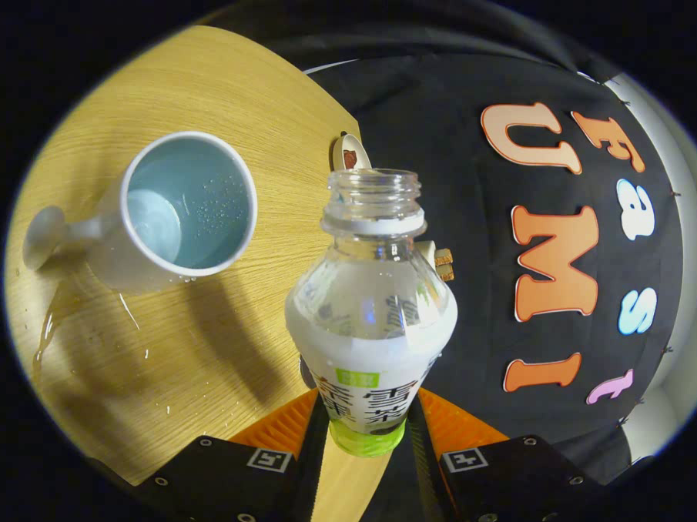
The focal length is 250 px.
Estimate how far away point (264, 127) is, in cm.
24.7
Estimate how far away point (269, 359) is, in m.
0.260
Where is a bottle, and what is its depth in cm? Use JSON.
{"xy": [368, 302], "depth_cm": 7.3}
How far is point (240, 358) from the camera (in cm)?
22.0
